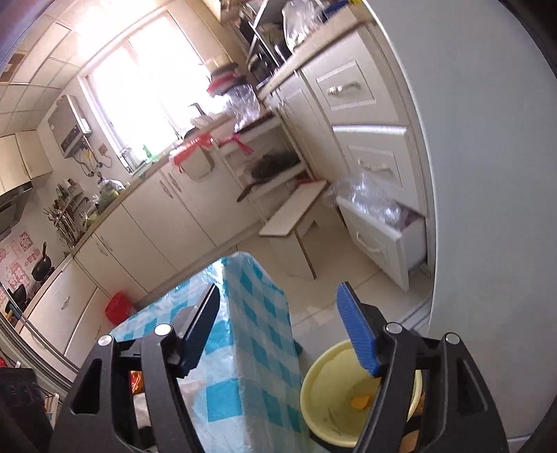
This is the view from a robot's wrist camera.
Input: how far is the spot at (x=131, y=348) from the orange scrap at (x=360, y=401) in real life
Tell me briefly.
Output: Straight line: 554 mm.
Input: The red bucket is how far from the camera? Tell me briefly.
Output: Close to 1218 mm.
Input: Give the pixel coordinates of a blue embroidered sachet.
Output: I'd need a view that shows the blue embroidered sachet, and this one doesn't.
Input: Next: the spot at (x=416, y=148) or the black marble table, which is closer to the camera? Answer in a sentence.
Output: I can't tell, because I don't see any black marble table.
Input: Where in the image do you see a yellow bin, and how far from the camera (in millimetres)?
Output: (x=331, y=380), 378 mm
